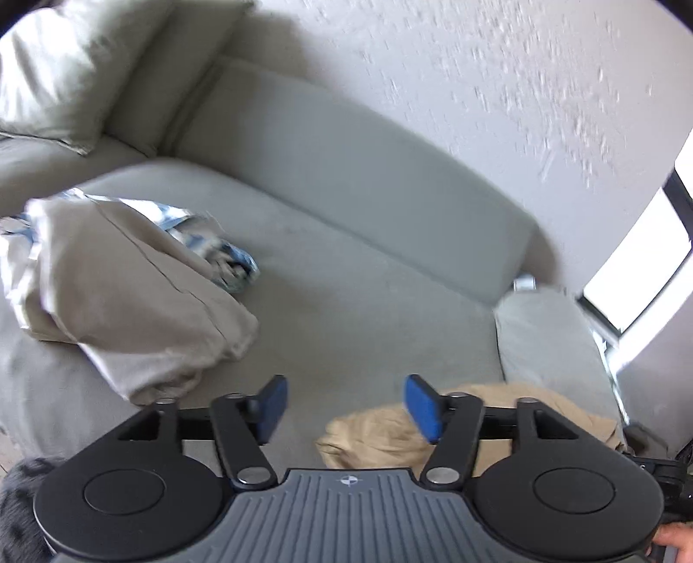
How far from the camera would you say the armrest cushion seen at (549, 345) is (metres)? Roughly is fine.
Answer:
About 0.56 metres.
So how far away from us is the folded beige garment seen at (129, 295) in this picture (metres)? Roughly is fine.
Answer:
0.21 metres from the camera.
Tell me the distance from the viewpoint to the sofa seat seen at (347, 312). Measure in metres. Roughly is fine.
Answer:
I'd say 0.45 metres.
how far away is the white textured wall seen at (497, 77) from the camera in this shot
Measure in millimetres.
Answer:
About 582 millimetres.
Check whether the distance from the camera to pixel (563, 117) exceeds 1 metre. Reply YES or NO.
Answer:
NO
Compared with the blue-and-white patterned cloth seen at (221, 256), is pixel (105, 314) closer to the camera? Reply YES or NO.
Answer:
YES
